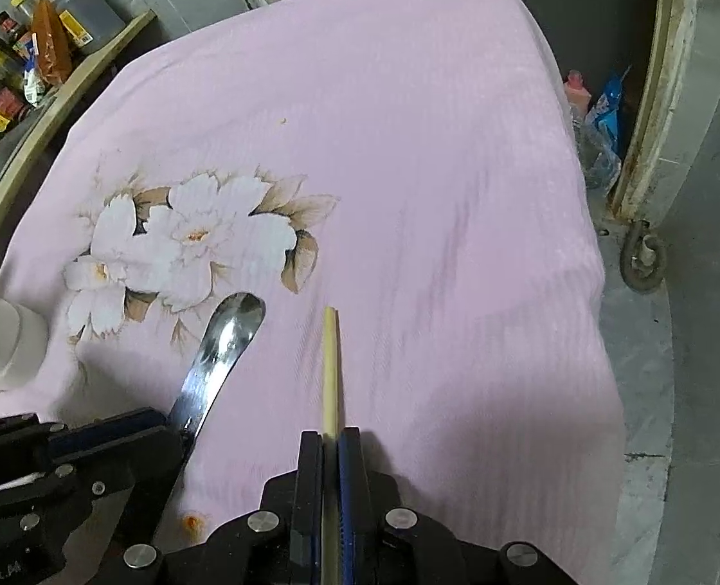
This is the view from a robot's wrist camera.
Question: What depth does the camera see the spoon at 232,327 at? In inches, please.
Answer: 6.3

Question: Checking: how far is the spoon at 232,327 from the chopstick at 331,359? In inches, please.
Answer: 1.9

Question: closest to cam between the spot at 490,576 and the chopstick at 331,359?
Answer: spot at 490,576

